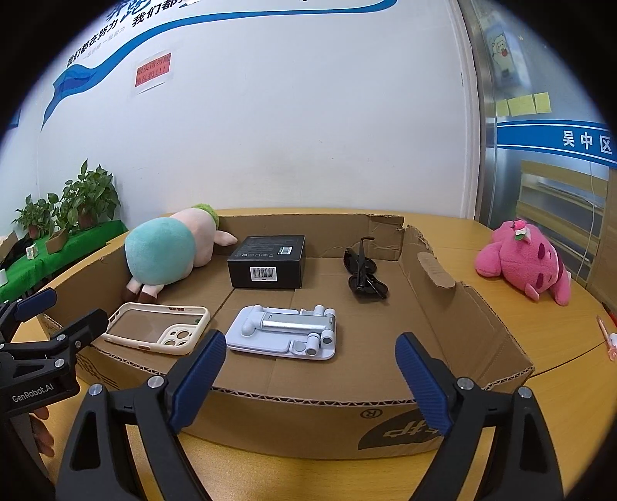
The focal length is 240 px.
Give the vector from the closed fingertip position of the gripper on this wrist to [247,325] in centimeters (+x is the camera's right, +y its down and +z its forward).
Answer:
(-6.1, 2.1, 9.0)

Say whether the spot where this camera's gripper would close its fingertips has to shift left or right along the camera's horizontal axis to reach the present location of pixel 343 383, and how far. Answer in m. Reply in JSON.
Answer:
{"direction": "right", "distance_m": 0.028}

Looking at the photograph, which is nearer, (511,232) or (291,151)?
(511,232)

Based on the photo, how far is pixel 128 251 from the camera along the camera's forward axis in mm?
260

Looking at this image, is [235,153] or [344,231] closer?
[344,231]

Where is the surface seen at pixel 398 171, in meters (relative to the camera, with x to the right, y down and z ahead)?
(0.345, -0.368, 0.821)

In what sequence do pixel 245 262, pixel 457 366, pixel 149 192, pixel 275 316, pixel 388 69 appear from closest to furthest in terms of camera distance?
pixel 457 366 → pixel 275 316 → pixel 245 262 → pixel 388 69 → pixel 149 192

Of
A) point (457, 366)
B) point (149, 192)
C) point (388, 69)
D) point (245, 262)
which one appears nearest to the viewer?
point (457, 366)

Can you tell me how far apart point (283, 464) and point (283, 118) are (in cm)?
95.0

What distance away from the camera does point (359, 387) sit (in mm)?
180

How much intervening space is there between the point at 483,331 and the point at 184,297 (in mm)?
351

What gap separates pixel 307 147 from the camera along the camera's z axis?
2.654 feet

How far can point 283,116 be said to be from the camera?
2.499ft

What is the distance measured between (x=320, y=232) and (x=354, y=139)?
57.6cm

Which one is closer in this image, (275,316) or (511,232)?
(275,316)

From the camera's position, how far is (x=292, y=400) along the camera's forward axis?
3.61 inches

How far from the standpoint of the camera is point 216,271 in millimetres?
378

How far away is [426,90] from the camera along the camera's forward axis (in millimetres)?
660

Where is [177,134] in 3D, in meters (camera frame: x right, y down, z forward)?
(-0.573, -0.571, 0.793)

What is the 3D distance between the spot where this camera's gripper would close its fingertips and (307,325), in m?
0.092

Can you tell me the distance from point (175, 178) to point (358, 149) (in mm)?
785

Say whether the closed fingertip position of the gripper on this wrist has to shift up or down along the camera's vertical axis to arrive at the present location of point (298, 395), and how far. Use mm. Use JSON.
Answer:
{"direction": "down", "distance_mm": 69}

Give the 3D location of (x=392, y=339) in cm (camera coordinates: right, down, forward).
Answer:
(8.8, 7.7, 23.2)

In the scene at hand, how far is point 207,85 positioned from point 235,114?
0.206m

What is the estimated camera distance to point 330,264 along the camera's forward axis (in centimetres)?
39.7

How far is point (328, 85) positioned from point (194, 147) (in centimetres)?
59.3

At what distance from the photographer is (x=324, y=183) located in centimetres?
86.6
